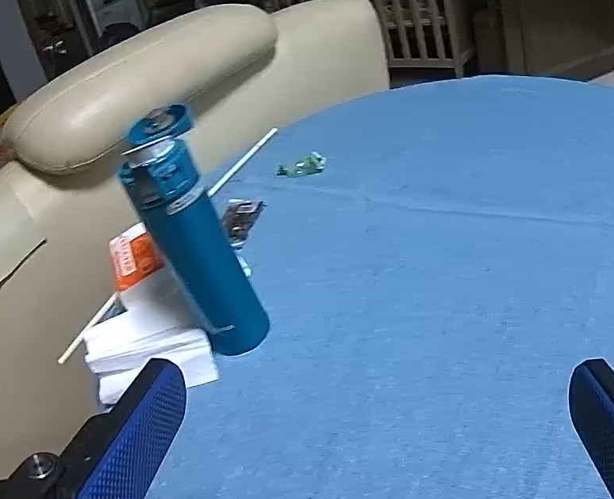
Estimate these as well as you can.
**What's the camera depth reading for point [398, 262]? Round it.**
49 centimetres

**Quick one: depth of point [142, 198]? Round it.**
35 centimetres

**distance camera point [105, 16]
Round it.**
376 centimetres

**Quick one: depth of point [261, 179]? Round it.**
72 centimetres

